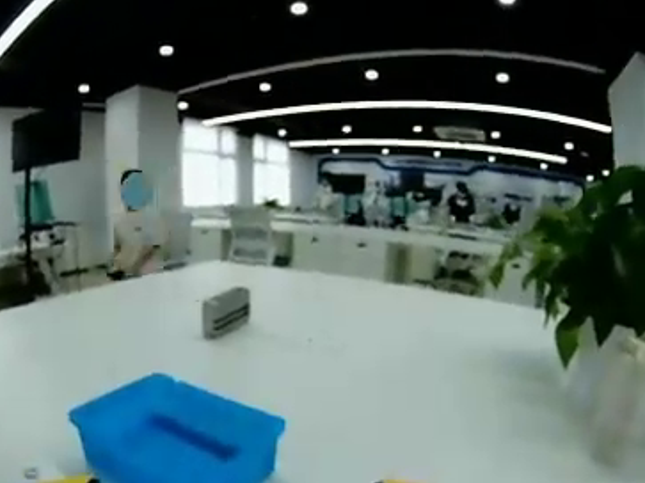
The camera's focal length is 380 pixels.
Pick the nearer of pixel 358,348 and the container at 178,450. The container at 178,450.
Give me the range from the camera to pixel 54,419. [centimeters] 29.8 centimeters.
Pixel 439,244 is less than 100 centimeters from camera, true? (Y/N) N.
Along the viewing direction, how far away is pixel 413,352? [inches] 23.9 inches.
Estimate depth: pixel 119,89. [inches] 157.0 inches.
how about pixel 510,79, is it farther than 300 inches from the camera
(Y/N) N.
